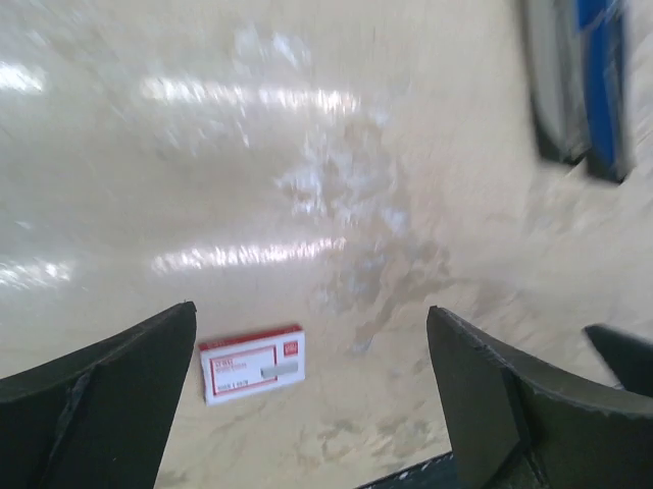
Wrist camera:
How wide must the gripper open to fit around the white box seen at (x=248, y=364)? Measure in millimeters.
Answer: 40 millimeters
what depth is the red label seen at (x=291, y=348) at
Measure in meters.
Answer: 0.268 meters
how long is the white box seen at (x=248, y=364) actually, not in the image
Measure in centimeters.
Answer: 6.7 centimeters
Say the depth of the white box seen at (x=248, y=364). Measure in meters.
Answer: 0.257 meters
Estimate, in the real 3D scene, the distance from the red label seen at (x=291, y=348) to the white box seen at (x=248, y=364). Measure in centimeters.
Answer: 3.0 centimeters
